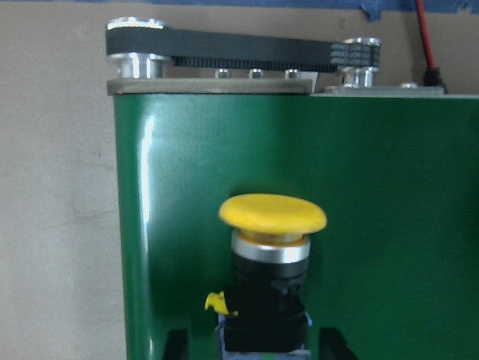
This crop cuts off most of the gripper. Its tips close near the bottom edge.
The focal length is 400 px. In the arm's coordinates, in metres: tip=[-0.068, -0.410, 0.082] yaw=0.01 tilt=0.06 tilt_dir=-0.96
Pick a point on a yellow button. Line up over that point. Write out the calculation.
Yellow button: at (265, 214)
Spot straight below the gripper: (252, 350)
Gap right in the image ≈ 0.006 m
Gap up in the image ≈ 0.056 m
Image right, in the arm's axes = (cos(yaw), sin(yaw)) = (cos(0.01), sin(0.01)) = (1.000, 0.010)
Image up, in the arm's axes = (-sin(yaw), cos(yaw)) = (-0.010, 1.000)
Move = gap right × image right + gap up × image up = 0.006 × (1.000, 0.010) + 0.056 × (-0.010, 1.000) = (0.005, 0.056) m
Goal = tip + move = (-0.068, -0.410) + (0.005, 0.056) = (-0.063, -0.354) m
Length of the move = √(0.005² + 0.056²) = 0.056 m
Lined up to begin with (within 0.02 m)? 0.056 ≥ 0.02, so no
